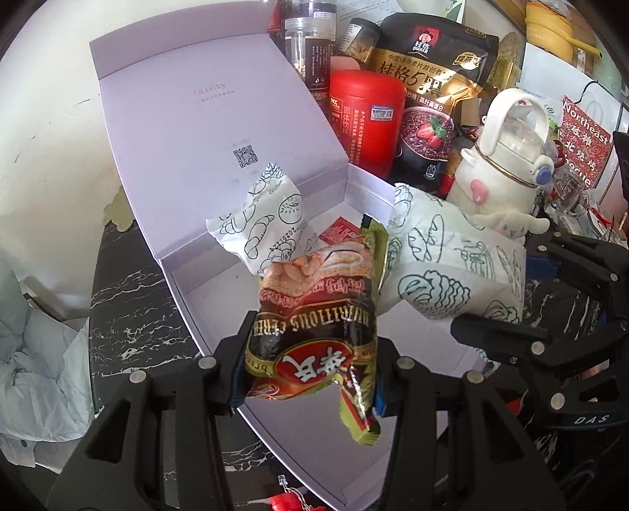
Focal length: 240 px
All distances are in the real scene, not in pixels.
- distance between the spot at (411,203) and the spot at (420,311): 2.0 inches
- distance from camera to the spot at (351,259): 3.8 inches
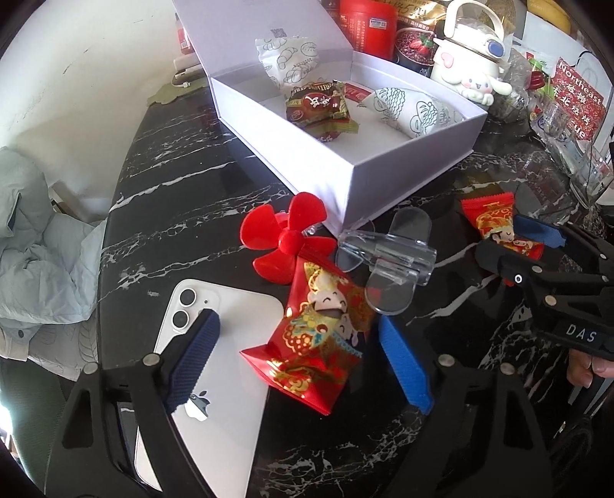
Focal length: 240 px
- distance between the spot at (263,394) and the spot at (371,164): 5.0 inches
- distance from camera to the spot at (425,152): 5.4 inches
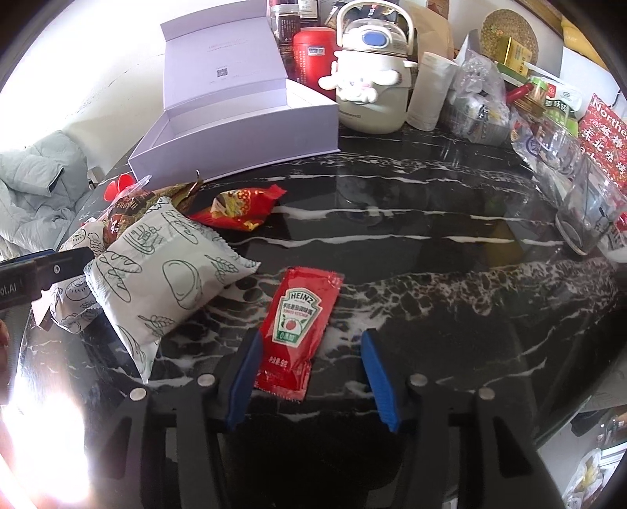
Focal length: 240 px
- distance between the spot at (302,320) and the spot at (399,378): 2.6 inches
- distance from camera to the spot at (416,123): 11.8 inches
